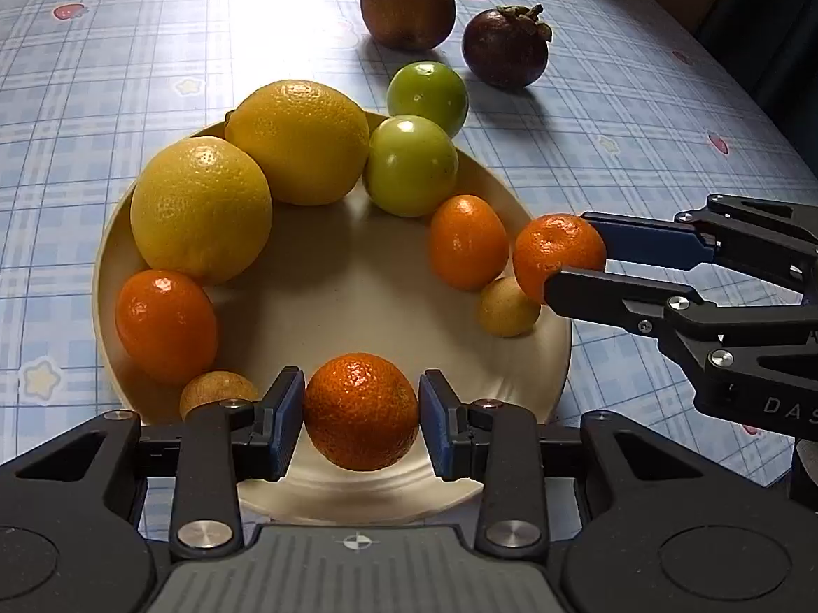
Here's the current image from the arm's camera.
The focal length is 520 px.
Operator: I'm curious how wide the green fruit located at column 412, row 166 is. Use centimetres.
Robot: I'd put it at 4.1 centimetres.
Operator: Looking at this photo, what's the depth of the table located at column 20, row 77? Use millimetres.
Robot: It's 271 millimetres away.
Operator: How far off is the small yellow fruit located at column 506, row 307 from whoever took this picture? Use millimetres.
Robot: 210 millimetres, roughly.
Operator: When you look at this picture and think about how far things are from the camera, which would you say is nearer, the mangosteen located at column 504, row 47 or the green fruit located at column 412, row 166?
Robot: The green fruit, I think.
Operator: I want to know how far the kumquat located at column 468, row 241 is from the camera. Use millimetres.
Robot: I'd say 216 millimetres.
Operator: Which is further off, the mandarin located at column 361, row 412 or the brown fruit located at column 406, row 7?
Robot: I'd go with the brown fruit.
